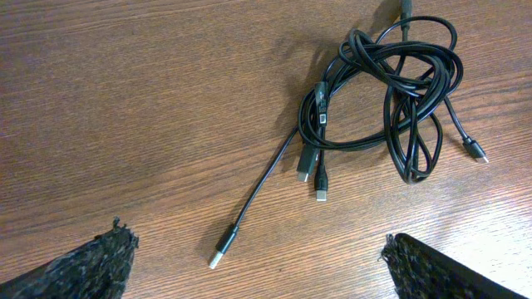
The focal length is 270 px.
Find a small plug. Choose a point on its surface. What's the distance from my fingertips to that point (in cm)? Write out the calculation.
Where the fingertips would meet: pixel (263, 245), depth ≈ 9.5 cm
Small plug: pixel (471, 145), depth ≈ 22.6 cm
Forward = object depth − fingertip depth = 22.6 − 9.5 = 13.1 cm
Right of the fingertips ≈ 17.4 cm
Down from the fingertips ≈ -3.7 cm
Distance = √(forward² + right² + down²) = √(13.1² + 17.4² + (-3.7)²) = 22.1 cm
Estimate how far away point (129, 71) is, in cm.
23.4
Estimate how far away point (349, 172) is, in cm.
22.4
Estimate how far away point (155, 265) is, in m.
0.20
